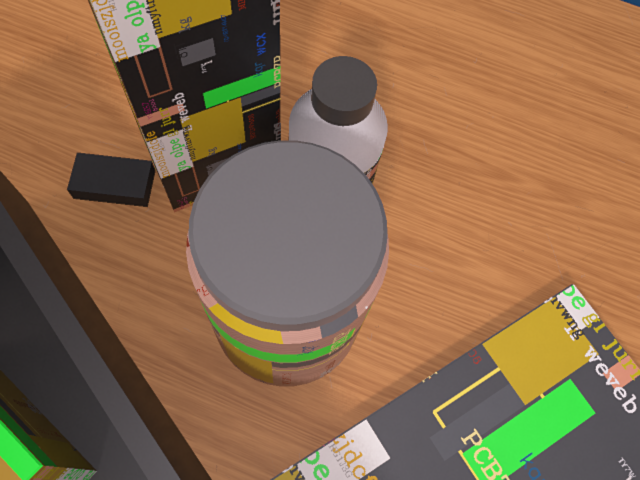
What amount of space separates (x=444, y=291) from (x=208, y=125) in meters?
0.170

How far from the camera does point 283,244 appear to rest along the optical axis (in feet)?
0.799

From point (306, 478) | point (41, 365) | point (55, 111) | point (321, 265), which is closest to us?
point (321, 265)

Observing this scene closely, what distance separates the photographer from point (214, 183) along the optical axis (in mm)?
251

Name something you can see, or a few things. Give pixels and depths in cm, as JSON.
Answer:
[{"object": "jar", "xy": [287, 258], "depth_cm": 24.1}]

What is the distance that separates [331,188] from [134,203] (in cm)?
18.1

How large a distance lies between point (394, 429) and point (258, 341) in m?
0.124

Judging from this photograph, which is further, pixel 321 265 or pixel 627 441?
pixel 627 441

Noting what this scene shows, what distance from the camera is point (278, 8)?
26.9 cm

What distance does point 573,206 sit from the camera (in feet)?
1.345

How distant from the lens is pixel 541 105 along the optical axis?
437 millimetres

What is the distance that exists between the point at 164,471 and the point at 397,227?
219 millimetres

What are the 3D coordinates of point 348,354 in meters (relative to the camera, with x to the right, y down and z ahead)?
(0.016, 0.066, 0.368)

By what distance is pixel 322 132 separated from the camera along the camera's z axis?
0.307 meters

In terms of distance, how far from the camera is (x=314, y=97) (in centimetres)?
29.4

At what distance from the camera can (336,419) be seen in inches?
13.95

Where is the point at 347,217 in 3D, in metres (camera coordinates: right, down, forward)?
(0.011, -0.009, 0.249)

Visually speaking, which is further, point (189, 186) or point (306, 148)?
point (189, 186)
